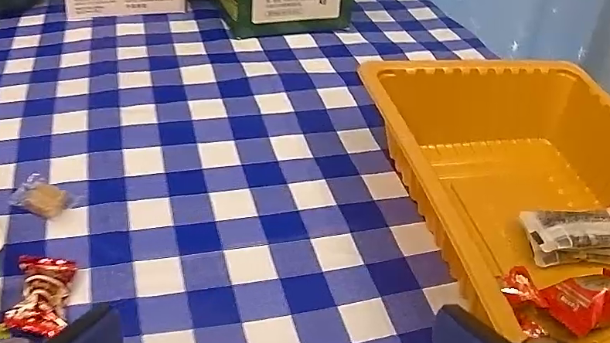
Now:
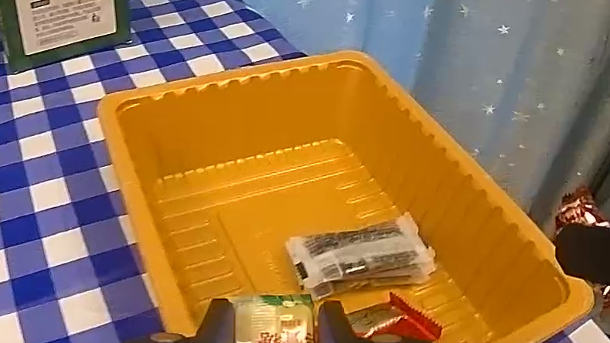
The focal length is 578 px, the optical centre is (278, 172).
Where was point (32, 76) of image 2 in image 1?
[256, 44]
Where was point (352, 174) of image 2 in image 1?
[561, 170]
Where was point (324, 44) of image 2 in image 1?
hidden
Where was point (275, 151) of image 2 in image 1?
[495, 141]
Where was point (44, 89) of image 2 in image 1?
[271, 56]
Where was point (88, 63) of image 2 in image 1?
[311, 41]
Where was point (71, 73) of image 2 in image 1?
[295, 46]
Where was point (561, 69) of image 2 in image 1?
out of view
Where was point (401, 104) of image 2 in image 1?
out of view
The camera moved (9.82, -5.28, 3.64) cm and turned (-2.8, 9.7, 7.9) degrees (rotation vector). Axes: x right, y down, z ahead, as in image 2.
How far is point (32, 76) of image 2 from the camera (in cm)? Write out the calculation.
In image 1: (256, 44)
Lens distortion: too large to triangulate
Depth by eye: about 50.5 cm
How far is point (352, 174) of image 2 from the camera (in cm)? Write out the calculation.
In image 1: (561, 170)
Lens distortion: too large to triangulate
Depth by eye: about 43.7 cm
